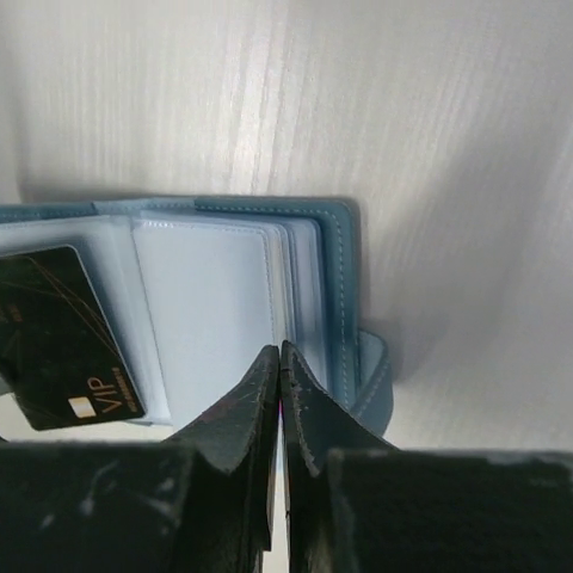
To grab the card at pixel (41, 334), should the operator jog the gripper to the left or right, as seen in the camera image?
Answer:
left
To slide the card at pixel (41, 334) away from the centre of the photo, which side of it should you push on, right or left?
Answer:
right
